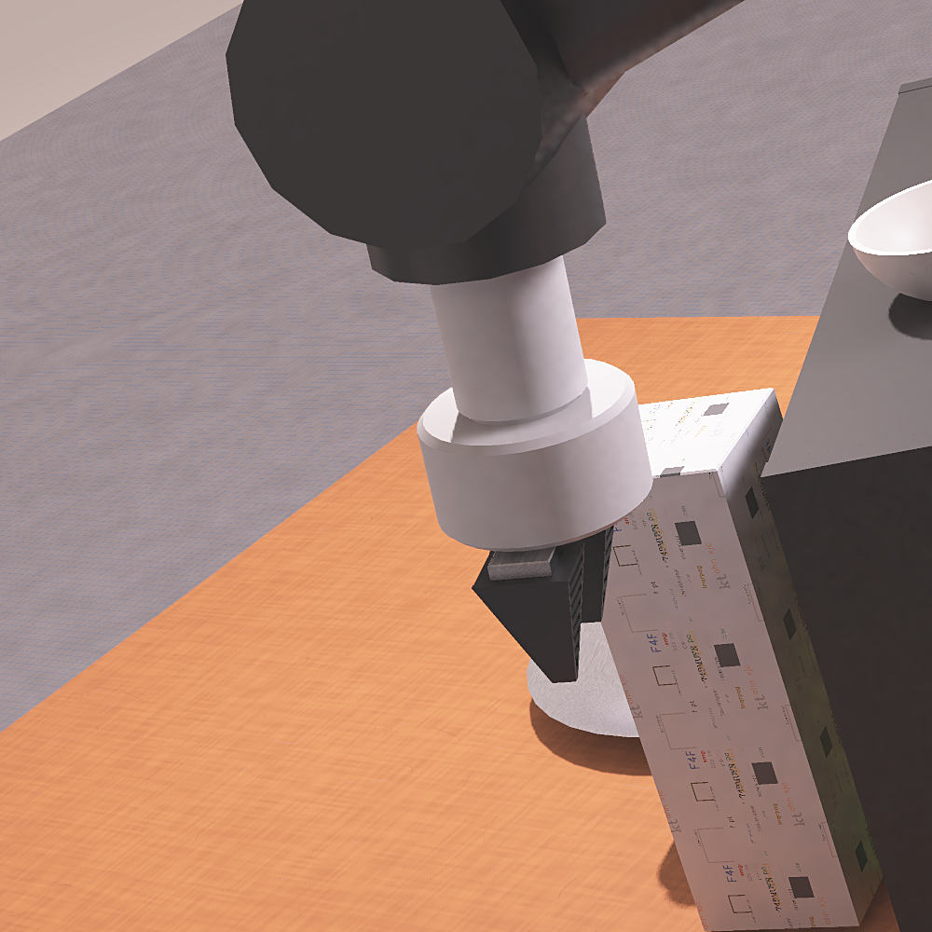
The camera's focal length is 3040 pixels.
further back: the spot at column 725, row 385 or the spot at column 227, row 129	The spot at column 227, row 129.
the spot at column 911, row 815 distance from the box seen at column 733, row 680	0.086 metres.
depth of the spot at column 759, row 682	1.175 metres.
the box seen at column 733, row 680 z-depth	1.179 metres.
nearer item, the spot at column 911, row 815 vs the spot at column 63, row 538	The spot at column 911, row 815.
